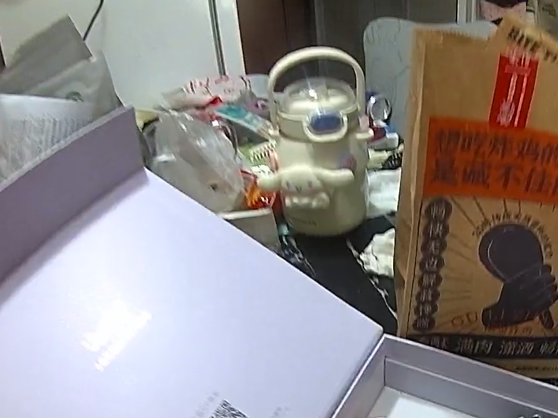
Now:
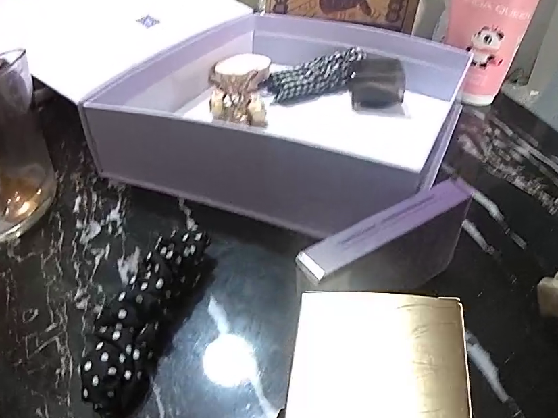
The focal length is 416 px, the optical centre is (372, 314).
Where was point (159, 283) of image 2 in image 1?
out of view
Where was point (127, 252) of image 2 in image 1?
out of view
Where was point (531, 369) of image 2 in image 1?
out of view
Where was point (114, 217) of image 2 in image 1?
out of view
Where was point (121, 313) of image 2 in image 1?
out of view
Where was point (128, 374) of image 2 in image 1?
out of view
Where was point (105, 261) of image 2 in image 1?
out of view
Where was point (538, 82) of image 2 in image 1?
out of view
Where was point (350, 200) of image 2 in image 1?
out of view
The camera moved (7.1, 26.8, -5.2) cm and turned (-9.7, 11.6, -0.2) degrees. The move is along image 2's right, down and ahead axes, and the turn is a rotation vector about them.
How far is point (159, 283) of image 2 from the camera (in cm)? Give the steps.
In image 1: out of view, so can't triangulate
Depth ≈ 16.9 cm
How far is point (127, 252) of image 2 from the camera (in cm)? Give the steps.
In image 1: out of view, so can't triangulate
Depth ≈ 20.4 cm
